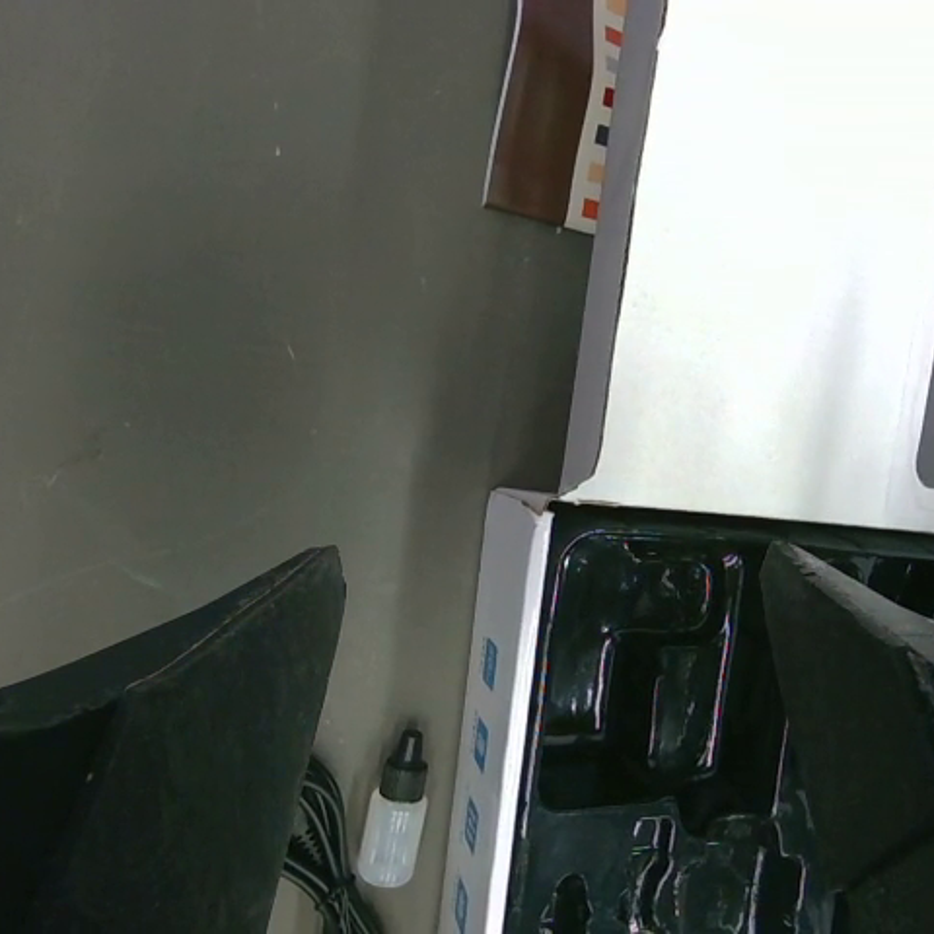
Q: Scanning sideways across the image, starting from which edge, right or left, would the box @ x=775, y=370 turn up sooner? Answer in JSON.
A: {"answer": "right"}
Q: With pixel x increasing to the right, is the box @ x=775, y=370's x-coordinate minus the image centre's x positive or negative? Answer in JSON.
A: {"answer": "positive"}
